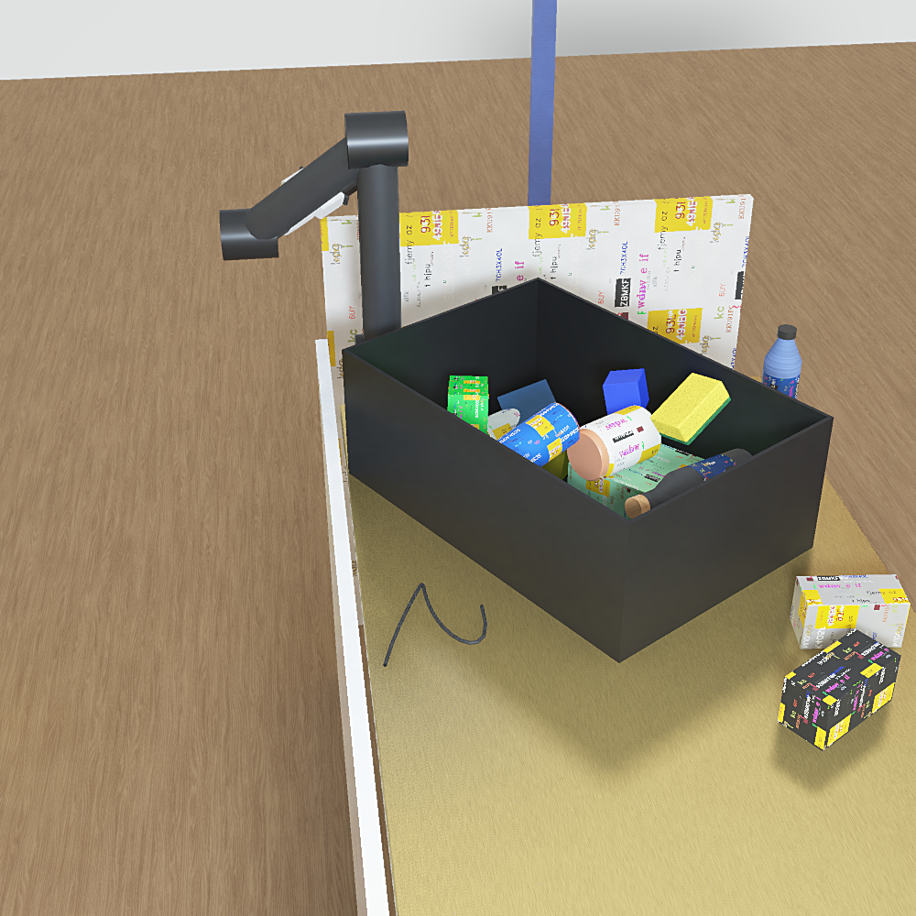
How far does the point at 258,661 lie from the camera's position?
9.032 ft

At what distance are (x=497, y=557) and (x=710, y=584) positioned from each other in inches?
11.63

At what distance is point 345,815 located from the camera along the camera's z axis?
240.5 cm

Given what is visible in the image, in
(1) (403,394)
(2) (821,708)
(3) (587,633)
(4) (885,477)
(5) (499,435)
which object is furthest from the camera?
(4) (885,477)

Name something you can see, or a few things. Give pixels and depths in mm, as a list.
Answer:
- box (848, 609): 1785 mm
- sponge (691, 408): 1947 mm

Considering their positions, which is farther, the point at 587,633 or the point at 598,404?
the point at 598,404

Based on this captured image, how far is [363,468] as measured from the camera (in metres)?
2.15

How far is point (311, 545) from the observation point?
3.09 metres

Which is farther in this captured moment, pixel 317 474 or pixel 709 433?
pixel 317 474

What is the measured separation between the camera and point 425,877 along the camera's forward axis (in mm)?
1498

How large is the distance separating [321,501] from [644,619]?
1554 mm

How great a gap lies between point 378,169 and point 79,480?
1.58 m

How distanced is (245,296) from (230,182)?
0.97 m

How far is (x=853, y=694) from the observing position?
1.65 metres

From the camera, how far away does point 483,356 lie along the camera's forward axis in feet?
7.45

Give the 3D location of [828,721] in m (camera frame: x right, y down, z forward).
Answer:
(0.438, 0.311, 1.632)

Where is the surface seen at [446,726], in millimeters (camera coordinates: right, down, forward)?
(-14, 331, 1698)

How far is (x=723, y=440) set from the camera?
6.798 ft
